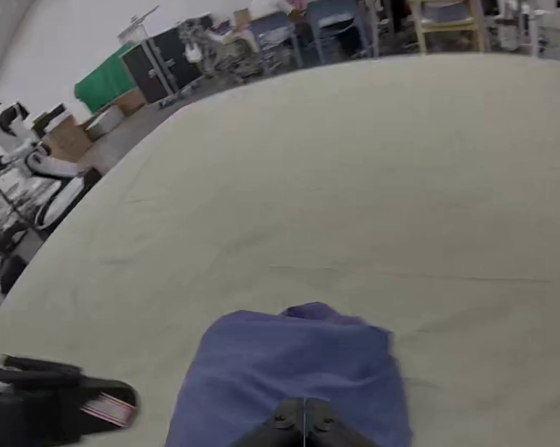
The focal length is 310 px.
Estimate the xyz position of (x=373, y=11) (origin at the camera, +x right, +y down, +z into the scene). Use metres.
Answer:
(0.913, -2.296, 2.709)

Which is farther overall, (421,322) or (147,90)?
(147,90)

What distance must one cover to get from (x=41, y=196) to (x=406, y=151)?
344.9 centimetres

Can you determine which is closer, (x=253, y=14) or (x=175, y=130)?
(x=175, y=130)

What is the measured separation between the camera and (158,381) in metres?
0.337

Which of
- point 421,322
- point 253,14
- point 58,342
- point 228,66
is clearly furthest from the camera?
point 228,66

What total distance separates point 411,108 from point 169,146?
82.7cm

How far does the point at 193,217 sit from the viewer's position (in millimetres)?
602

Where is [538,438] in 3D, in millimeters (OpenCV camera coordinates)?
(213, 167, 145)

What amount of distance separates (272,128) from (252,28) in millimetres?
2989

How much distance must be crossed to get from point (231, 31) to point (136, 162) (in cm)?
336.1

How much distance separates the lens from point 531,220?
308 millimetres

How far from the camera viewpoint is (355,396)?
0.164 m

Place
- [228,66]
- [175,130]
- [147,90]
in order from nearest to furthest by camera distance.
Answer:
[175,130], [228,66], [147,90]

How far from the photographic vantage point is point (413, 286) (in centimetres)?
31.1

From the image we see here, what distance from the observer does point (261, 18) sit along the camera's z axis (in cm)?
289.2

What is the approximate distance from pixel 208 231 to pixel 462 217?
408 mm

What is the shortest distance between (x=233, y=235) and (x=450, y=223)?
12.98 inches

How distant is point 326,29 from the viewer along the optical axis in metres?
2.639

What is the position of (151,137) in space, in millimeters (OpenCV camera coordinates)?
(-603, -419, 1358)

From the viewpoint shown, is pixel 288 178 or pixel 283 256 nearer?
pixel 283 256

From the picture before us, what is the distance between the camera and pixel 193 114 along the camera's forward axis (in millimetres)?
1361

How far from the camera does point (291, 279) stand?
1.259 ft
